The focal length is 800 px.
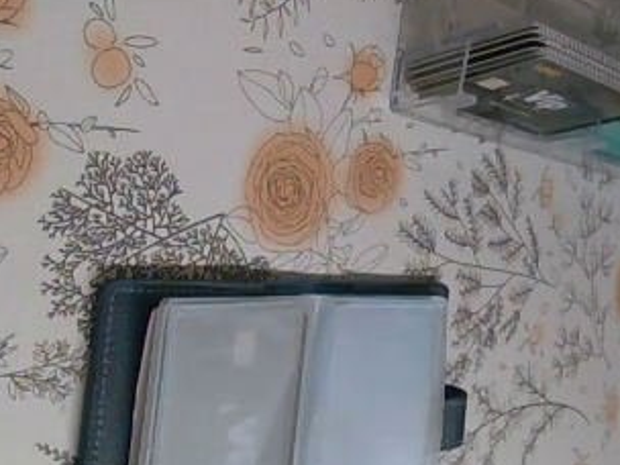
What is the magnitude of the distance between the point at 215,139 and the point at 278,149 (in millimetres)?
27

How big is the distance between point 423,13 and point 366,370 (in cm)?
13.8

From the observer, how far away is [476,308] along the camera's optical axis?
353mm

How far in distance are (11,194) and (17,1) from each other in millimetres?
51

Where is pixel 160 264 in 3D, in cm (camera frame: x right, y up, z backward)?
(-4.6, -0.9, -23.9)

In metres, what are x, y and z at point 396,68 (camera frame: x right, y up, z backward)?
(0.033, 0.063, -0.302)

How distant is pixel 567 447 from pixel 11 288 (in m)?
0.31

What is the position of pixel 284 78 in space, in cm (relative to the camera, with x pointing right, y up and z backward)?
(-0.9, 5.2, -26.5)

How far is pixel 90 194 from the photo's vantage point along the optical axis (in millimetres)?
221

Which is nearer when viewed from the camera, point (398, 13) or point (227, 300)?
point (227, 300)

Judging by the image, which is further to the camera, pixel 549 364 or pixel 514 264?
pixel 549 364

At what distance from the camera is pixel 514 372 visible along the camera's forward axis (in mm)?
377

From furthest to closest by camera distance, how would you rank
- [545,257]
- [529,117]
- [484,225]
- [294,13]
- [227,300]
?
[545,257]
[484,225]
[529,117]
[294,13]
[227,300]

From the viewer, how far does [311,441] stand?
0.28 meters

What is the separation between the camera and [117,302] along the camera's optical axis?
224mm

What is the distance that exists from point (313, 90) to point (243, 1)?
0.135 ft

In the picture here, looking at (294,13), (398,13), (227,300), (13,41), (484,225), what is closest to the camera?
(13,41)

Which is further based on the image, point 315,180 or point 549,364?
point 549,364

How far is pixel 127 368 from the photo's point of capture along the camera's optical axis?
8.97 inches

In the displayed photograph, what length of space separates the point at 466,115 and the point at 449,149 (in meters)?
0.02

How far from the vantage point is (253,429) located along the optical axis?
25.7 centimetres

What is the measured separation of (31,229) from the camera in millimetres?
210

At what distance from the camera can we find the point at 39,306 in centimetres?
21.4
